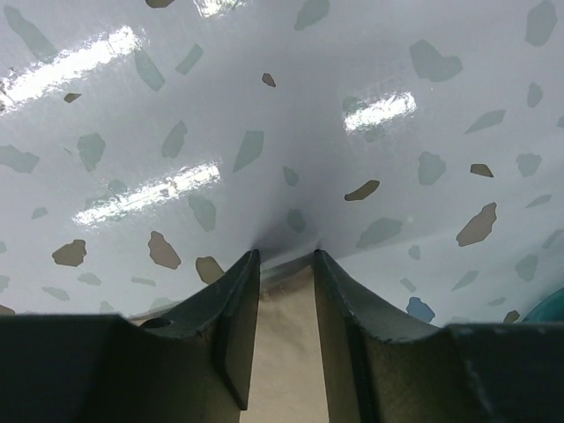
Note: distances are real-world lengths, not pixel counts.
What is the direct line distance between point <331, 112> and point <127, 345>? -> Straight line: 3.9 in.
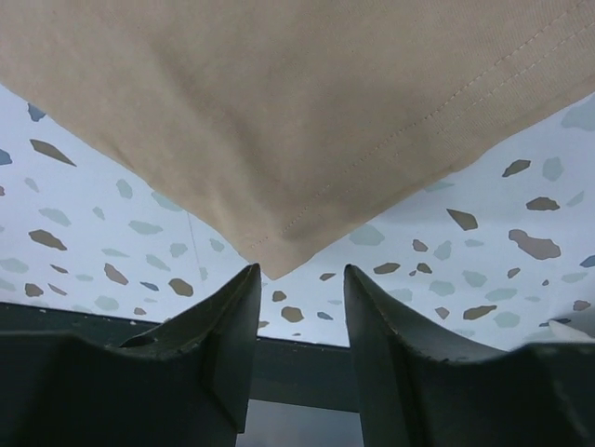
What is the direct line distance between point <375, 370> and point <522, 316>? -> Straight line: 6.6 in.
